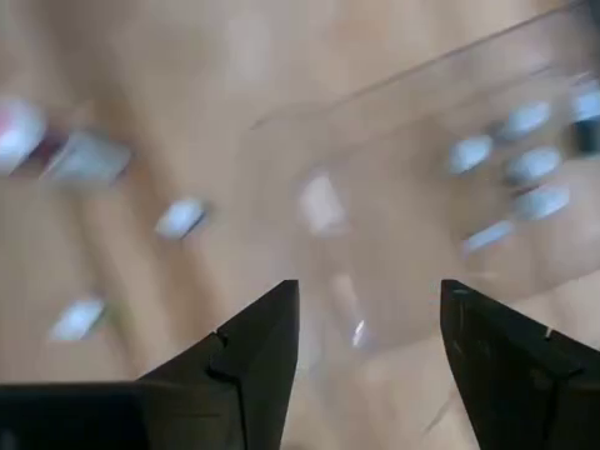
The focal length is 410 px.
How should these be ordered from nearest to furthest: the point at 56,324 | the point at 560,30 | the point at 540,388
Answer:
the point at 540,388, the point at 560,30, the point at 56,324

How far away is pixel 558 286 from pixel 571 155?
9.4 cm

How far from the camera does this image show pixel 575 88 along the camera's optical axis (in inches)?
10.66

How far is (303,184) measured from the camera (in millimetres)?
298

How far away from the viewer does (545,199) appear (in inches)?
9.29

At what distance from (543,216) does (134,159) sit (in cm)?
30.4

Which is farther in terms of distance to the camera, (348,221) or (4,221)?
(4,221)

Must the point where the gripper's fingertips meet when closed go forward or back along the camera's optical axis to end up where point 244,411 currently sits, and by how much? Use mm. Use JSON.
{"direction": "back", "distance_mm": 46}

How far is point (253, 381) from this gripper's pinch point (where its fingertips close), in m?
0.050

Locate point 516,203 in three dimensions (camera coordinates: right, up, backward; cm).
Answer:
(15.6, 1.6, -27.7)

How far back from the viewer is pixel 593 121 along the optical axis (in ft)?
0.824

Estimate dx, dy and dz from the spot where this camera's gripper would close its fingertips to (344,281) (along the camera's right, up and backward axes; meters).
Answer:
(0.014, -0.023, -0.187)

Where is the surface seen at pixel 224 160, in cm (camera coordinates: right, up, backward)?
(-5.5, 4.8, -30.6)

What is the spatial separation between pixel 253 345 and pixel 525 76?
295mm

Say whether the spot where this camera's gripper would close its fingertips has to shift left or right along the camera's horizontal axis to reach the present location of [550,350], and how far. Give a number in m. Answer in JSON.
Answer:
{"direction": "right", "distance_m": 0.022}

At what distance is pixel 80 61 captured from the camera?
0.320 meters

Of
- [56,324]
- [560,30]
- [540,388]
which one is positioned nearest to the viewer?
[540,388]

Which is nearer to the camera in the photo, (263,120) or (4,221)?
(263,120)

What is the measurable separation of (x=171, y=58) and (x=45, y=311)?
0.712 feet

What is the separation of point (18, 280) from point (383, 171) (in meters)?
0.292

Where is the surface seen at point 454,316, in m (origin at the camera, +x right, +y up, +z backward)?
(0.036, -0.021, -0.090)

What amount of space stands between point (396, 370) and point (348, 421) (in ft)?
0.172

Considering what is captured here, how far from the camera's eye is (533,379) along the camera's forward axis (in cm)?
6.1

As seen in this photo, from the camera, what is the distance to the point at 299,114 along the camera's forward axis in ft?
0.980

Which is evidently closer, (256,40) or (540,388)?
(540,388)

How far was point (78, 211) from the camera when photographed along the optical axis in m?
0.321

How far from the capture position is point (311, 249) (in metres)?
0.298
